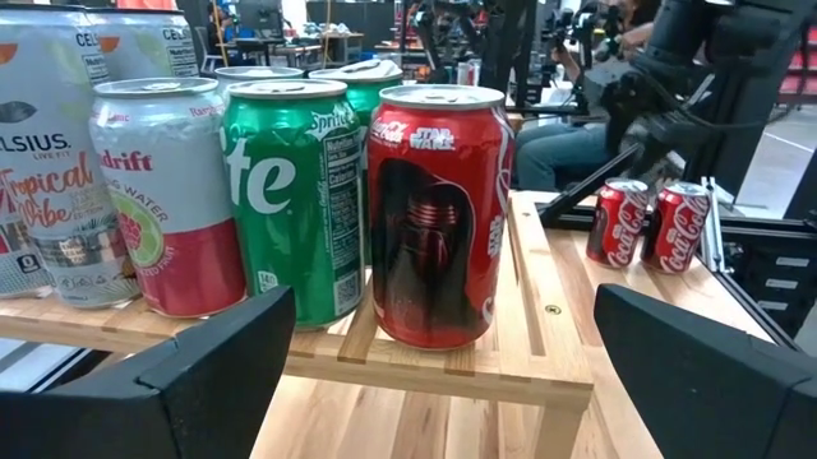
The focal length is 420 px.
three-part gripper move to the silver-topped canned beverage at [52, 177] (metres; use signs: + is right and up and forward)	[-0.185, +0.013, +0.099]
L/R of the green Sprite can at [370, 75] w.r.t. gripper	left
the green Sprite can at [370, 75] depth (from camera) (metres)	0.227
